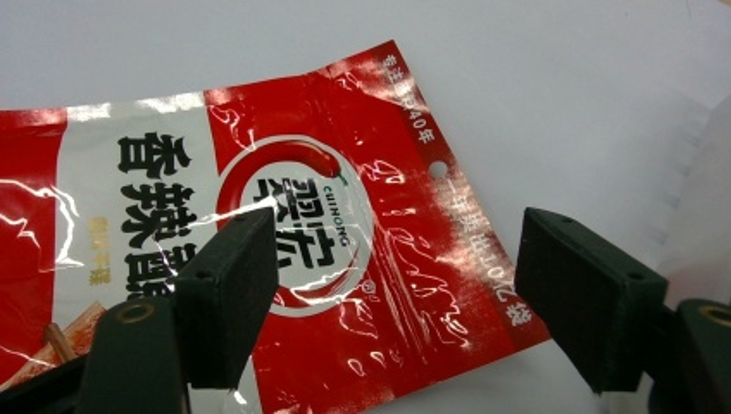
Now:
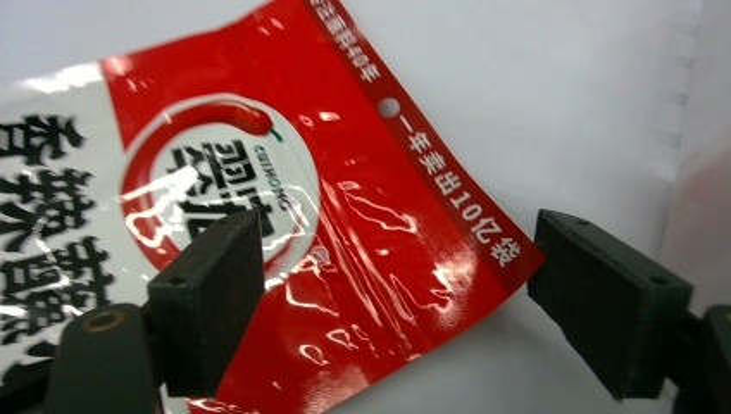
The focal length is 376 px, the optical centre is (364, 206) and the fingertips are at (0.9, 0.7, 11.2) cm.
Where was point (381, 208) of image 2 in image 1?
[423, 255]
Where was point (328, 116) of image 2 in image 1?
[387, 168]
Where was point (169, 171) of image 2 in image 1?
[255, 198]
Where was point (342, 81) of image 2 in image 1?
[401, 139]
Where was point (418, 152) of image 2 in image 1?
[458, 212]
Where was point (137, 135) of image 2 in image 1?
[230, 162]
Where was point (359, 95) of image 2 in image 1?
[414, 154]
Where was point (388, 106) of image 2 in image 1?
[438, 168]
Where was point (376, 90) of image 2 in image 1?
[430, 152]
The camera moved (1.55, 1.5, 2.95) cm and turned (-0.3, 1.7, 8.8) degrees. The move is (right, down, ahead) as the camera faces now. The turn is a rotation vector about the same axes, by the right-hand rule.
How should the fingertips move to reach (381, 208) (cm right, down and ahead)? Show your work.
Same point in image 1: (423, 255)
Lens distortion: small
Without the rotation = (423, 255) rotated by (0.3, -1.7, -8.8) degrees = (418, 244)
Disparity in x = 418 - 381 = 37 px
Pixels from centre = 418 - 364 = 54 px
Depth = (focal length * move right - pixels from centre * move ahead) / disparity = (376 * 1.55 - 54 * 2.95) / 37 = (582.8 - 159.3) / 37 = 423.5 / 37 = 11.4 cm
Right of the camera = (x - centre x) * depth / focal length = (381 - 364) * 11.4 / 376 = 0.5 cm
Down from the camera = (y - centre y) * depth / focal length = (208 - 206) * 11.4 / 376 = 0.1 cm
Offset = (right, down, depth) - fingertips = (0.5, 0.1, 11.4) - (0.9, 0.7, 11.2) = (-0.4, -0.6, 0.2) cm
Between the fingers? yes
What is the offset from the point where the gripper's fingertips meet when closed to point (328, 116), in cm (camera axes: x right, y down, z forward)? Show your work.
Same point in image 1: (387, 168)
Lens distortion: small
Without the rotation = (387, 168) rotated by (0.3, -1.7, -8.8) degrees = (370, 164)
Disparity in y = 164 - 116 = 48 px
Pixels from centre = 164 - 206 = -42 px
Depth = (focal length * move down - pixels from centre * move ahead) / disparity = (376 * 1.5 - (-42) * 2.95) / 48 = (564 - (-123.9)) / 48 = 687.9 / 48 = 14.3 cm
Right of the camera = (x - centre x) * depth / focal length = (328 - 364) * 14.3 / 376 = -1.4 cm
Down from the camera = (y - centre y) * depth / focal length = (116 - 206) * 14.3 / 376 = -3.4 cm
Offset = (right, down, depth) - fingertips = (-1.4, -3.4, 14.3) - (0.9, 0.7, 11.2) = (-2.3, -4.1, 3.1) cm
Between the fingers? no
